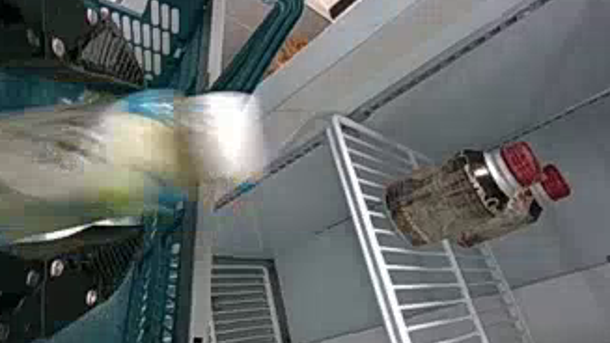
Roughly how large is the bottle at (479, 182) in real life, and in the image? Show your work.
Real span: about 12.5 cm
Edge pixels: (396, 225), (533, 156)
Span in pixels = sqrt((533 - 396)^2 + (225 - 156)^2) = 153 px
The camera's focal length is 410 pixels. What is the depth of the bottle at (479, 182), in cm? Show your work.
Distance from the camera = focal length * real span / span in pixels = 410 * 12.5 / 153 = 33.5 cm
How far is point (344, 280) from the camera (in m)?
0.752
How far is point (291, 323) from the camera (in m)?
0.824
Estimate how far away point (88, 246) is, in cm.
14.6
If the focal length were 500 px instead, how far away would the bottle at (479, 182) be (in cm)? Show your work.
Distance from the camera = focal length * real span / span in pixels = 500 * 12.5 / 153 = 40.8 cm
